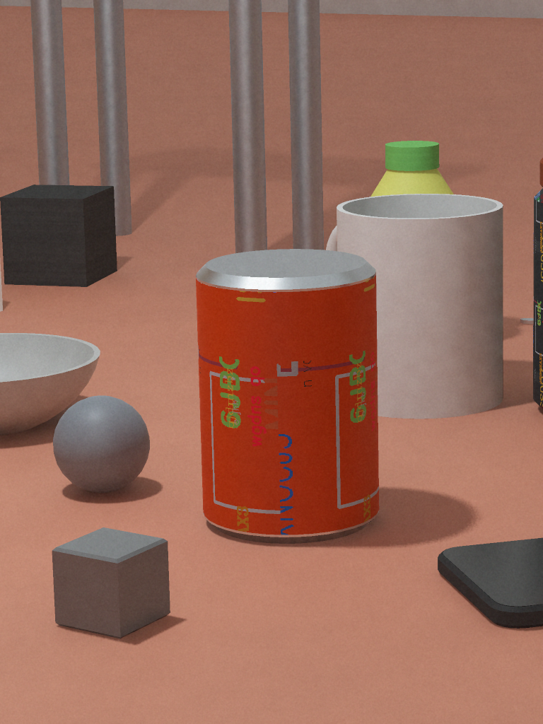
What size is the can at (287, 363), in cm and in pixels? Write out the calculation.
True size ≈ 12.6 cm
Endpoints: (285, 249), (292, 543)
Apparent size = √((292 − 285)² + (543 − 249)²) = 294 px
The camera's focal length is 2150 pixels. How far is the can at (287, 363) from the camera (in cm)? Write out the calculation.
Distance from the camera = focal length × true size / apparent size = 2150 × 12.6 / 294 = 92.1 cm
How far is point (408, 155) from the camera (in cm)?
118.6
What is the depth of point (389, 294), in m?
1.059
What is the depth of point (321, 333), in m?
0.855
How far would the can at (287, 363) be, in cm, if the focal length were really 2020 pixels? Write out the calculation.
Distance from the camera = focal length × true size / apparent size = 2020 × 12.6 / 294 = 86.6 cm
